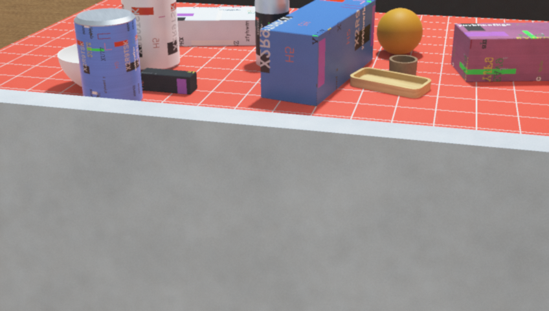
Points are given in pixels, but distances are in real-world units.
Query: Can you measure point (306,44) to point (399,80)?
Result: 16 cm.
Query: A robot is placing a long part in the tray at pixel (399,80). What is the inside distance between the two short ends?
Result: 9 cm.
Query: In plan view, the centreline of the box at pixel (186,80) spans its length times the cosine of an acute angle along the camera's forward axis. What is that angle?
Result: 75 degrees.
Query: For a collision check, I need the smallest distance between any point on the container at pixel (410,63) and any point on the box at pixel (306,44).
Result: 4 cm.
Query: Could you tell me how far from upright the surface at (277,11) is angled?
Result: 0 degrees.
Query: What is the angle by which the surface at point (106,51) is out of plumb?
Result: 0 degrees.
